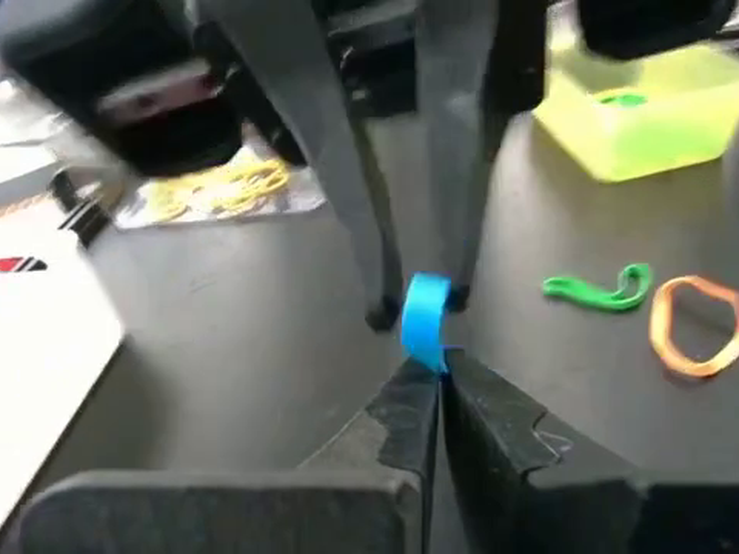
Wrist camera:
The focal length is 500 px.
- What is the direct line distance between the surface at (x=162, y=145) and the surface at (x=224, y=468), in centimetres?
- 18.4 centimetres
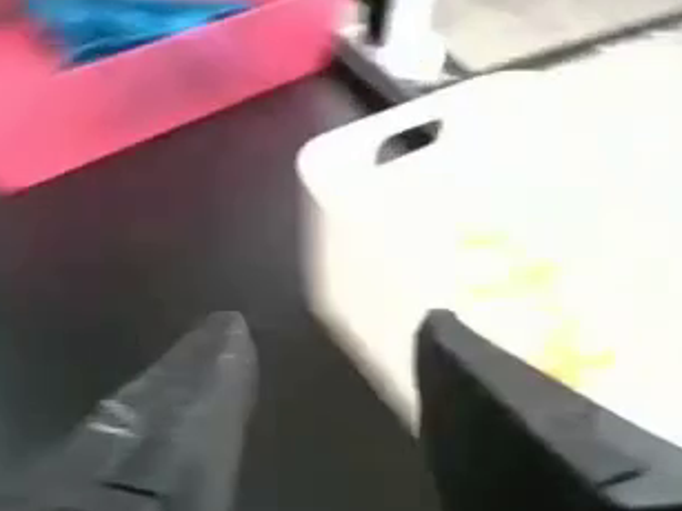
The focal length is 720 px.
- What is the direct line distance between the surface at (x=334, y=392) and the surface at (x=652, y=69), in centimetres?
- 215.2 centimetres
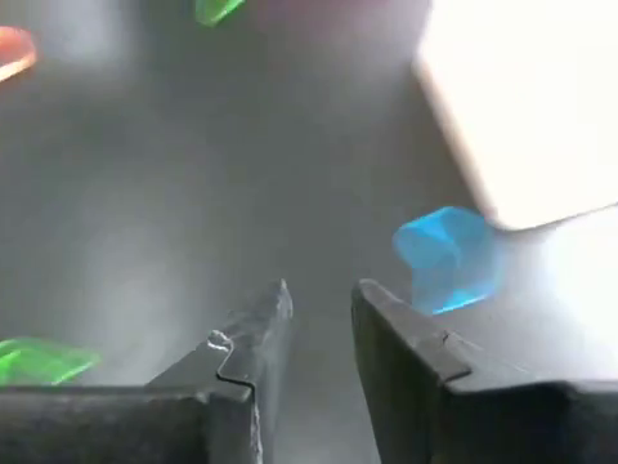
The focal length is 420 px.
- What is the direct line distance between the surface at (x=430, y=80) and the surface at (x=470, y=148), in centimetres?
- 6.3 centimetres
